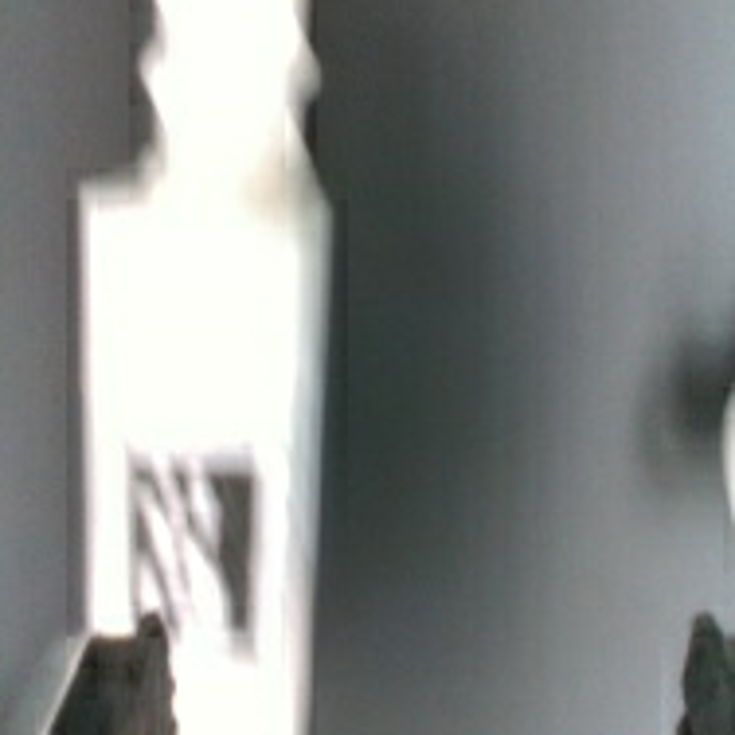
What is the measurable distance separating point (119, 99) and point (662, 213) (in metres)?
0.109

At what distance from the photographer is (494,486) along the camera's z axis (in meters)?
0.131

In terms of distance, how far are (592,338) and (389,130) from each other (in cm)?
4.8

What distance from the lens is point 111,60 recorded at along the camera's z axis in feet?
0.397

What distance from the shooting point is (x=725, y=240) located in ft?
0.405

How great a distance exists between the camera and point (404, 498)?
5.18 inches

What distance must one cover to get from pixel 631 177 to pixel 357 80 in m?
0.056

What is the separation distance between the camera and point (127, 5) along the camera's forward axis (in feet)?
0.392

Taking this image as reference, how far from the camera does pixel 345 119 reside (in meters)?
0.121

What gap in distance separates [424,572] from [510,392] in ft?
0.094

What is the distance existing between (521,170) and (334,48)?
1.55 inches

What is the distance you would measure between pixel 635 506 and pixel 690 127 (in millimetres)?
45

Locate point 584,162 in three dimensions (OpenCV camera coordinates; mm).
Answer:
(43, -23, 122)

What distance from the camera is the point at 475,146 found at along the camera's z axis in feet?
0.400

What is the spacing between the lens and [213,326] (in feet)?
0.402

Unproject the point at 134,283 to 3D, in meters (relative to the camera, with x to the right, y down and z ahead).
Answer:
(-0.045, -0.009, 0.122)

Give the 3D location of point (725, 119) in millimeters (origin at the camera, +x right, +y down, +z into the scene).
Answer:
(71, -28, 120)

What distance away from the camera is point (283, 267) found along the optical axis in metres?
0.121
